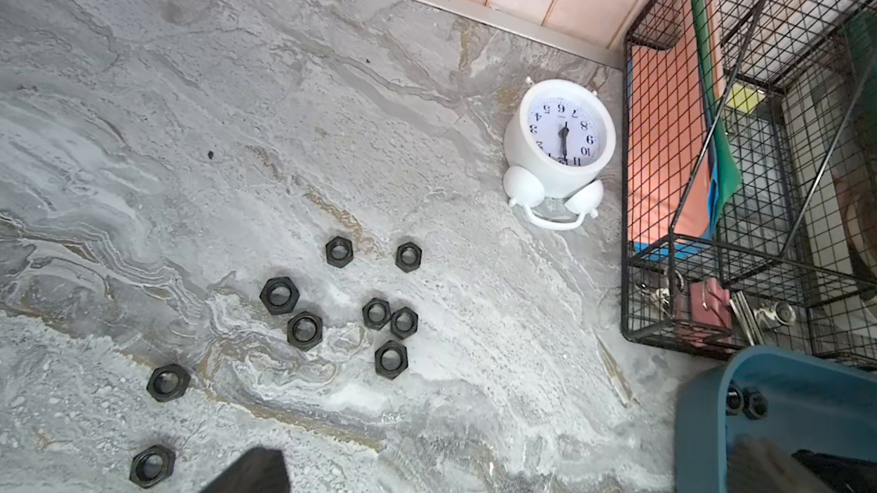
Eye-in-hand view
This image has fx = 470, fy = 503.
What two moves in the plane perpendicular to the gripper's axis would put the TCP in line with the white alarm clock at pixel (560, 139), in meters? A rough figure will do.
The gripper should go 0.04 m to the right and 0.05 m down.
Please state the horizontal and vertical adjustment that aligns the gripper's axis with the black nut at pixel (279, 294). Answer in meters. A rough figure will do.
To center the black nut at pixel (279, 294) on the tool axis, the gripper moves 0.15 m to the left and 0.11 m down.
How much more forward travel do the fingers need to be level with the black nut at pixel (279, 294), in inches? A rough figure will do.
7 in.
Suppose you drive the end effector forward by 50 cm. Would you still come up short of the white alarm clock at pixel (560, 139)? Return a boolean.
False
